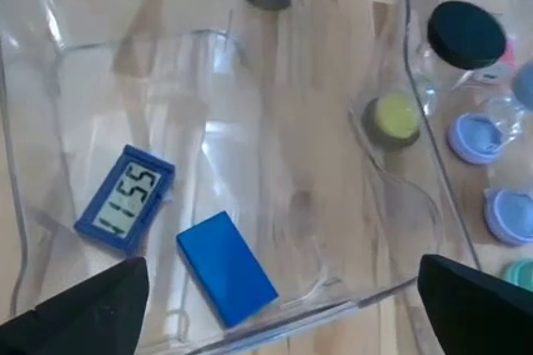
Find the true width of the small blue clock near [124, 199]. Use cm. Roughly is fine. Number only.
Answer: 4
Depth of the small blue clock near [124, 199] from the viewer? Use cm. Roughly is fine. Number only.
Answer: 24
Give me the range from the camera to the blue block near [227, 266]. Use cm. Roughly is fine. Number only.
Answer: 24
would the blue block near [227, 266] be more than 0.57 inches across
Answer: Yes.
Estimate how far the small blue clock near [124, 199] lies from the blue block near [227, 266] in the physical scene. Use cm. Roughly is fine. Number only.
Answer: 7
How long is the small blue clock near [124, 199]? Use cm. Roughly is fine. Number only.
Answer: 6
